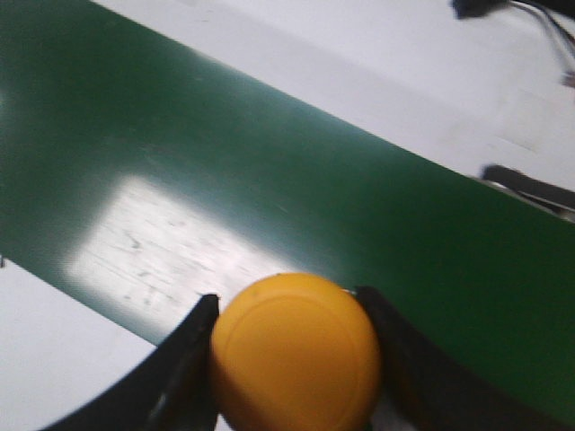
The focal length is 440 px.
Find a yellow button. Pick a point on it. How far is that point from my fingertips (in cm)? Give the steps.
Where the fingertips would meet: at (296, 326), depth ~ 11.7 cm
Yellow button: at (296, 361), depth ~ 9.3 cm
Forward = object depth - fingertip depth = 9.3 - 11.7 = -2.4 cm
Right of the fingertips ~ 0.0 cm
Down from the fingertips ~ 0.1 cm
Straight-line distance = sqrt(forward**2 + right**2 + down**2) = sqrt((-2.4)**2 + 0.0**2 + 0.1**2) = 2.4 cm
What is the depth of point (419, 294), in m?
0.216
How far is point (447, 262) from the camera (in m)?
0.219
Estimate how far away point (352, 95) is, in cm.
31.9
